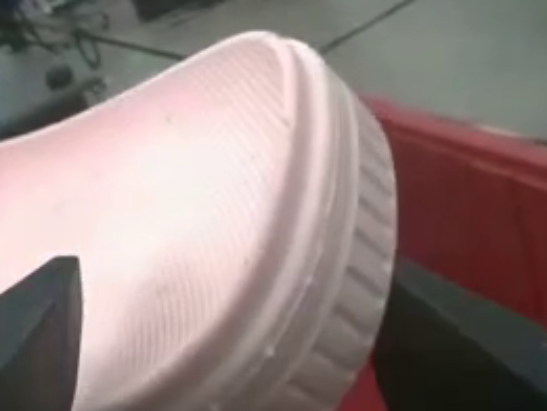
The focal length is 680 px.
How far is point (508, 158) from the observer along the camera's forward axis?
1.362ft

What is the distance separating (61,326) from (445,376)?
0.047 metres

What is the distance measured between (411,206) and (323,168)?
43.7 centimetres

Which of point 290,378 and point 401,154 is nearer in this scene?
point 290,378

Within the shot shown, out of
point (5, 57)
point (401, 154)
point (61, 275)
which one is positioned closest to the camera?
point (61, 275)

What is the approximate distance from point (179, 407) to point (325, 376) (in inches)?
0.81

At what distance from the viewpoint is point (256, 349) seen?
0.092 metres

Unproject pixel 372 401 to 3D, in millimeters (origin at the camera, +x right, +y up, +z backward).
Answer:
(74, -153, -567)

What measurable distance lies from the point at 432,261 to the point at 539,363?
1.571 ft

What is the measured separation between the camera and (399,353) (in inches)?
3.86

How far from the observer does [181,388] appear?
0.311 ft

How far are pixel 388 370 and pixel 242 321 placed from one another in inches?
0.92

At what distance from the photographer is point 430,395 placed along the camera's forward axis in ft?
0.297

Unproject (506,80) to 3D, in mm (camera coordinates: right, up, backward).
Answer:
(939, 519, -2974)

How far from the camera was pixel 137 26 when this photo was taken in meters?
4.957

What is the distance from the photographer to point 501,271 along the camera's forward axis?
48.2cm

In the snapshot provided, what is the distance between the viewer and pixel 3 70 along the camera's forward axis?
1.326 meters

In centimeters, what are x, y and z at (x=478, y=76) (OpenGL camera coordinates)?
(86.1, 55.8, -307.6)

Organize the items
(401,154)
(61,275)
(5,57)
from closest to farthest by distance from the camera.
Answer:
1. (61,275)
2. (401,154)
3. (5,57)

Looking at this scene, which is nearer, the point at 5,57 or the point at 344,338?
the point at 344,338

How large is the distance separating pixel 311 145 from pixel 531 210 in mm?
347

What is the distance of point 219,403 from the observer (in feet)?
0.308
